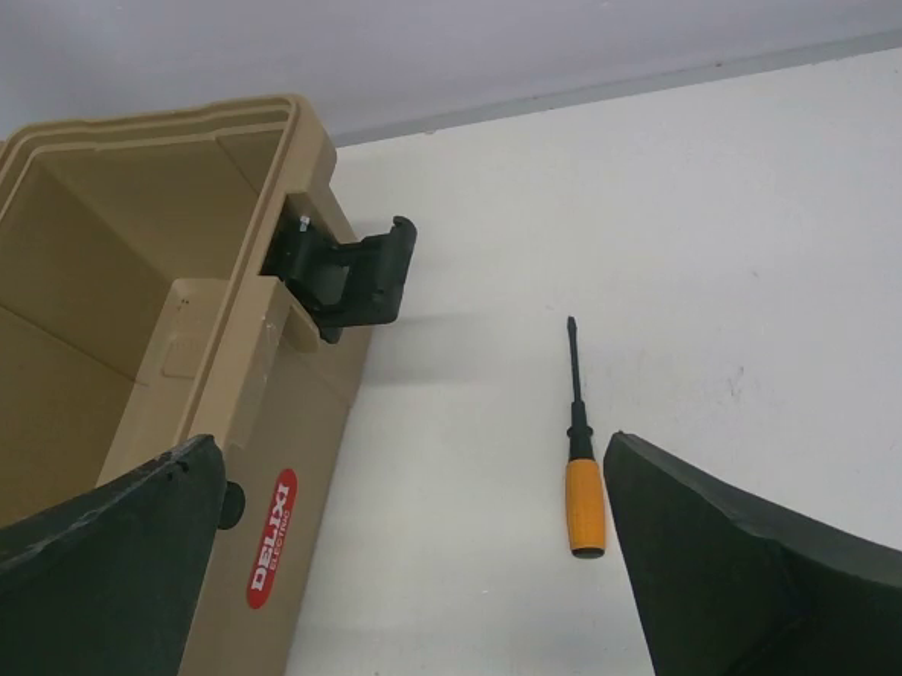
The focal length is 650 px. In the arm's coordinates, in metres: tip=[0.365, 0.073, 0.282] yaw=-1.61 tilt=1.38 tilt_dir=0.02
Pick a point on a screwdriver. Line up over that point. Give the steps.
Screwdriver: at (578, 442)
Going straight down, the gripper lands at: (557, 604)
Gap right in the image ≈ 0.022 m
Gap up in the image ≈ 0.092 m
Image right, in the arm's axes = (cos(yaw), sin(yaw)) = (cos(-1.61), sin(-1.61)) = (-0.039, -0.999)
Image up, in the arm's axes = (-sin(yaw), cos(yaw)) = (0.999, -0.039)
Move = gap right × image right + gap up × image up = 0.022 × (-0.039, -0.999) + 0.092 × (0.999, -0.039) = (0.091, -0.026) m
New position = tip + move = (0.365, 0.073) + (0.091, -0.026) = (0.456, 0.047) m
Distance to move = √(0.091² + (-0.026)²) = 0.095 m
Lined up before the move (within 0.02 m)? 0.095 ≥ 0.02, so no
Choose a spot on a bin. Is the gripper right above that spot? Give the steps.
Bin: at (310, 413)
Going straight down, the gripper lands at: (557, 604)
Gap right in the image ≈ -0.131 m
Gap up in the image ≈ 0.109 m
Image right, in the arm's axes = (cos(yaw), sin(yaw)) = (cos(-1.61), sin(-1.61)) = (-0.039, -0.999)
Image up, in the arm's axes = (-sin(yaw), cos(yaw)) = (0.999, -0.039)
Move = gap right × image right + gap up × image up = -0.131 × (-0.039, -0.999) + 0.109 × (0.999, -0.039) = (0.114, 0.127) m
New position = tip + move = (0.365, 0.073) + (0.114, 0.127) = (0.479, 0.200) m
Distance to move = √(0.114² + 0.127²) = 0.171 m
Lined up (within 0.02 m)? 0.171 ≥ 0.02, so no
